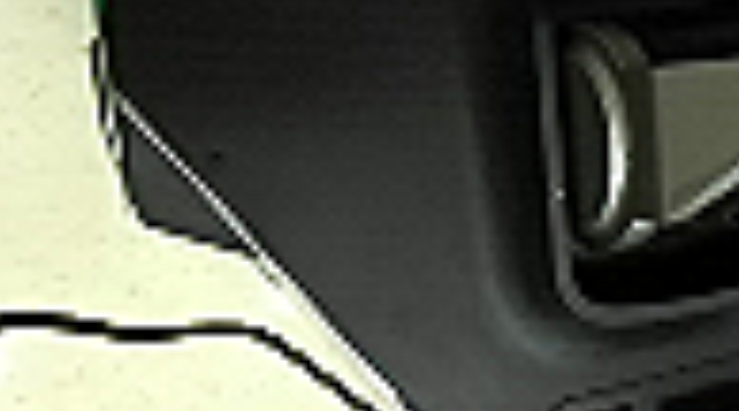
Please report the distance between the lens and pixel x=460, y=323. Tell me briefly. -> In this image, the depth of pixel x=460, y=323 is roughly 39.8 cm.
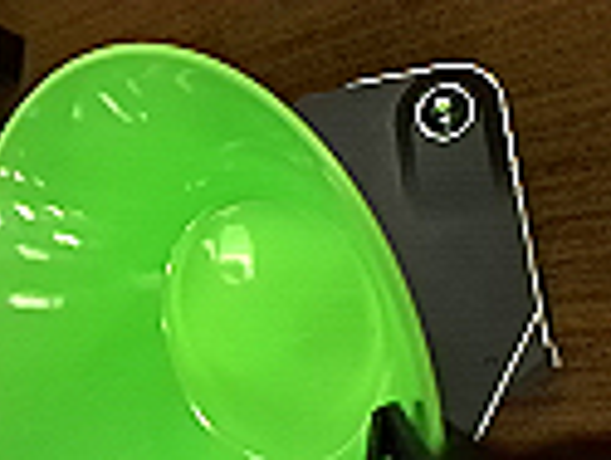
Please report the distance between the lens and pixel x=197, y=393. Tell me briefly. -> In this image, the depth of pixel x=197, y=393 is roughly 18.6 cm.
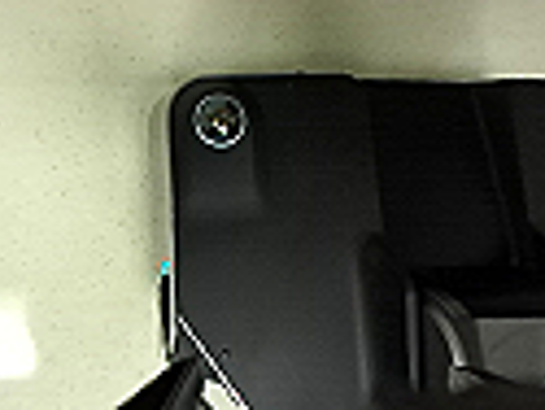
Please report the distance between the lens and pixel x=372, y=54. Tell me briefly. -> In this image, the depth of pixel x=372, y=54 is roughly 77.6 cm.
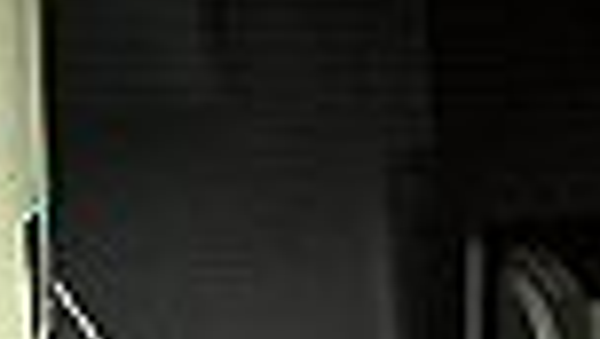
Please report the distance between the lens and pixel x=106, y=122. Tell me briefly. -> In this image, the depth of pixel x=106, y=122 is roughly 40.5 cm.
